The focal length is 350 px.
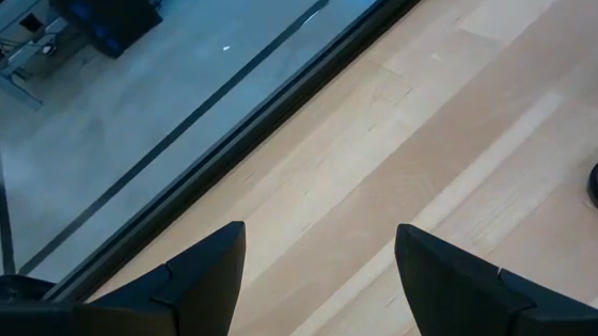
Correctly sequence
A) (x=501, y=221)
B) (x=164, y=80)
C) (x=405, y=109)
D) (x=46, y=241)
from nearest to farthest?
1. (x=501, y=221)
2. (x=405, y=109)
3. (x=46, y=241)
4. (x=164, y=80)

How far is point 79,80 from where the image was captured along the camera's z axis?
2.43 meters

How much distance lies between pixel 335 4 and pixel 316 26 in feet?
0.54

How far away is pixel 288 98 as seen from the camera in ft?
1.02

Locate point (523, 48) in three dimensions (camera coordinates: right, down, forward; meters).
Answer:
(0.172, -0.092, 0.272)

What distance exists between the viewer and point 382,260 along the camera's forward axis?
22.6 centimetres

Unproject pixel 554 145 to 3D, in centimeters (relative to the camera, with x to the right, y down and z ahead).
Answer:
(16.4, -1.4, 22.6)

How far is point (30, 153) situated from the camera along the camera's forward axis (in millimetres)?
2176

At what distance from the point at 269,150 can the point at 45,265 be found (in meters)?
1.81

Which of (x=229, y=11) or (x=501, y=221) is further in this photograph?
(x=229, y=11)

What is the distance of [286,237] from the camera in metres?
0.26

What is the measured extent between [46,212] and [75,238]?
350mm

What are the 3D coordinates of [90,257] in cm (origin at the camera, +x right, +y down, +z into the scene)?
(-18.8, 8.1, 30.0)

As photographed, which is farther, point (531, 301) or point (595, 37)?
point (595, 37)

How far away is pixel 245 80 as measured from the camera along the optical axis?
5.779 ft

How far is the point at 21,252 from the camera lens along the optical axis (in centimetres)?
169.7

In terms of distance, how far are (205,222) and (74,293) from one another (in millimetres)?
134

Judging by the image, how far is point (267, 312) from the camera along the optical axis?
235 millimetres

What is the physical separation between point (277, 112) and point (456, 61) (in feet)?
0.51

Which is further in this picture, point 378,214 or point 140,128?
point 140,128

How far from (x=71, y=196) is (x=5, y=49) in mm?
1604

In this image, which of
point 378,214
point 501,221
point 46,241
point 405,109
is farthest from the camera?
point 46,241

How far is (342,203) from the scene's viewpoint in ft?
0.85
